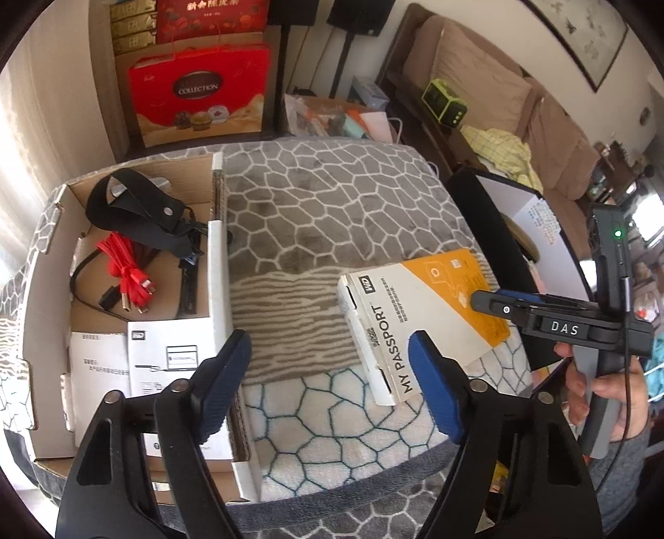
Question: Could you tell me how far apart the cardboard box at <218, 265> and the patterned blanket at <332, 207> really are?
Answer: Approximately 6.3 inches.

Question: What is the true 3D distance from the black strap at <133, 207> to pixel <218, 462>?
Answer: ~8.2 inches

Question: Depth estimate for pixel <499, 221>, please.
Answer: Depth: 12.1 inches.

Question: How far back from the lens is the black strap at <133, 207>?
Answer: Depth: 6.4 inches.

